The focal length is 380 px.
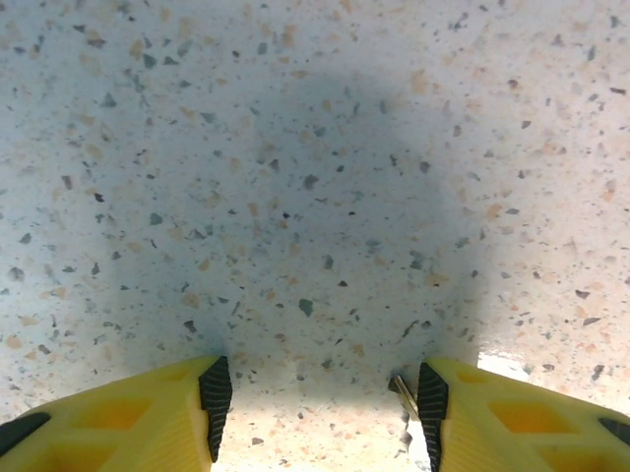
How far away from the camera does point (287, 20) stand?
74 mm

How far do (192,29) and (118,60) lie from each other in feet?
0.053

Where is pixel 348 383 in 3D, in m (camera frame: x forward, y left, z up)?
(0.094, -0.008, -0.037)

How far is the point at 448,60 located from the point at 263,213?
0.049 meters

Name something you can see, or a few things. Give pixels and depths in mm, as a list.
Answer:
- key (405,392): 94 mm
- desk (295,147): 80 mm

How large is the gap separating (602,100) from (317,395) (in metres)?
0.090

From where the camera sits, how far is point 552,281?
87 mm

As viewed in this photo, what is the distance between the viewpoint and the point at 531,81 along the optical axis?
7.6 cm

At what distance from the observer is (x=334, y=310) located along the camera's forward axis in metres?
0.089

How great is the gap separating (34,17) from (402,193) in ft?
0.266

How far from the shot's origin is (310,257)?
8.6cm

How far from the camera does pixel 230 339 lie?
9.1 cm

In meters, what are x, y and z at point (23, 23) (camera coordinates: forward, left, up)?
(0.074, 0.057, 0.042)

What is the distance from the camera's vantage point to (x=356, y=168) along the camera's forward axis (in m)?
0.081

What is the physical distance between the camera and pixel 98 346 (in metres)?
0.092
